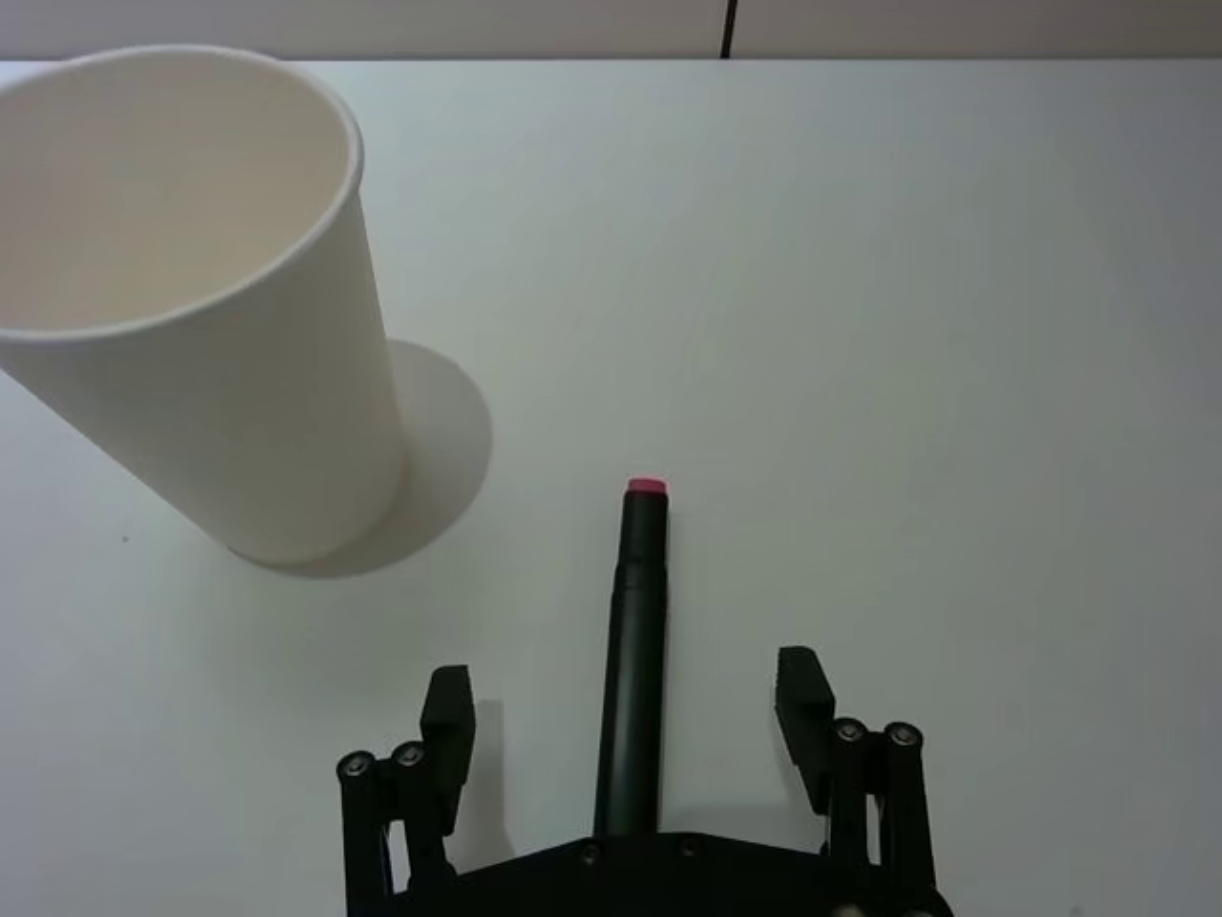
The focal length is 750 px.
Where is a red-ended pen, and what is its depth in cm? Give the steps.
Position in the image: (631, 753)
Edge pixels: (608, 656), (663, 659)
Size in pixels = sqrt((663 - 608)**2 + (659 - 656)**2) = 55 px
Physical size ~ 1.5 cm
Depth = focal length * physical size / size in pixels = 750 * 1.5 / 55 = 20.5 cm
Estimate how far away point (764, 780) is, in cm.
20.4
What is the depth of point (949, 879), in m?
0.192
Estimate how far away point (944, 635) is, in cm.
22.7
